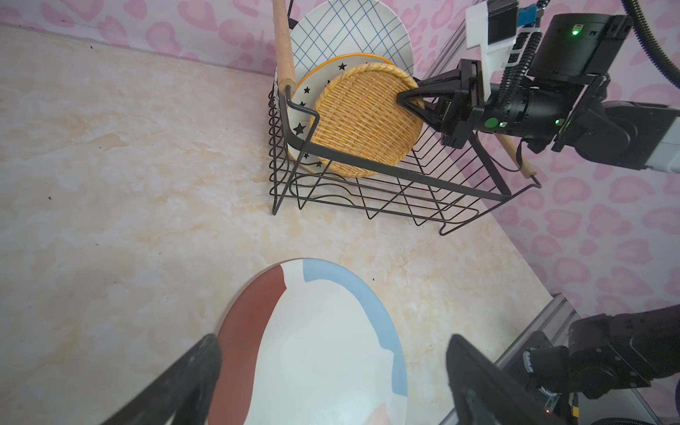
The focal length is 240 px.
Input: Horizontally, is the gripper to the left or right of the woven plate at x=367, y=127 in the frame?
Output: left
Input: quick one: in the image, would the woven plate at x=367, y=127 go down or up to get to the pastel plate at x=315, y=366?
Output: down
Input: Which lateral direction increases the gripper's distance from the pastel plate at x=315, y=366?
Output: right
